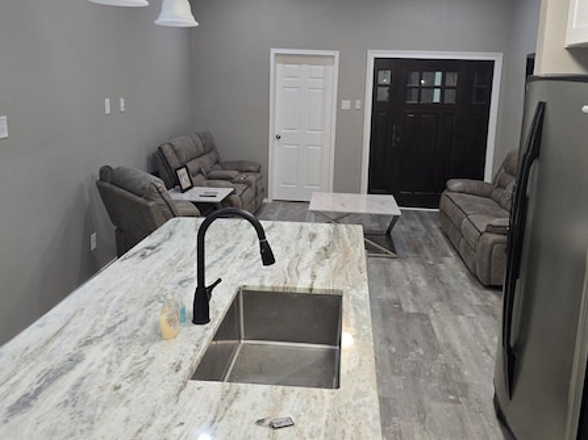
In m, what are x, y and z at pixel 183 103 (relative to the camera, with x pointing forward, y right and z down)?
(6.61, -1.37, -1.46)

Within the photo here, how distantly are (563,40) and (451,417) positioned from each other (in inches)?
81.1

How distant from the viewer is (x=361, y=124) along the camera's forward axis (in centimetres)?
690

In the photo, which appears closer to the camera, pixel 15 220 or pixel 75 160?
pixel 15 220

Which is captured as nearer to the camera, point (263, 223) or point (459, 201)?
point (263, 223)

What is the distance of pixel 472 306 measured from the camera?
411 cm

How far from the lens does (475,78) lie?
21.7 feet

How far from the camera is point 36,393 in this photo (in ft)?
4.29

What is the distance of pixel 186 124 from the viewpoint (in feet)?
22.1

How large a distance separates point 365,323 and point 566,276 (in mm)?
803

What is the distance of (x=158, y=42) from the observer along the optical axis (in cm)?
558

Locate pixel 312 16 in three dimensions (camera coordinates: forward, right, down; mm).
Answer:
(6657, 236, -2591)

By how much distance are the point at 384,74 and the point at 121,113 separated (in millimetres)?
3492

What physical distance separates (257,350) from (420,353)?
5.72ft

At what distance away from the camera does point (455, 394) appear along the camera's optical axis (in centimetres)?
294

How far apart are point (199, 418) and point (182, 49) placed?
5.92 m

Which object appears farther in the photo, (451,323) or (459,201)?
(459,201)

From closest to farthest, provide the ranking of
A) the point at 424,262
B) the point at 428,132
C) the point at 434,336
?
the point at 434,336 < the point at 424,262 < the point at 428,132

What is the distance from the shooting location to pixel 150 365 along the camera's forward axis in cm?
143

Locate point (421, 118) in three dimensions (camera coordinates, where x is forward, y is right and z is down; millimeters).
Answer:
(6792, 1651, -1311)

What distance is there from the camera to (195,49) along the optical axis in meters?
6.86

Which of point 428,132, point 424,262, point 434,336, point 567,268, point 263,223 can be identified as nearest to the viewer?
point 567,268

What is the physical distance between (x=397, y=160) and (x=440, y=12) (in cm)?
193
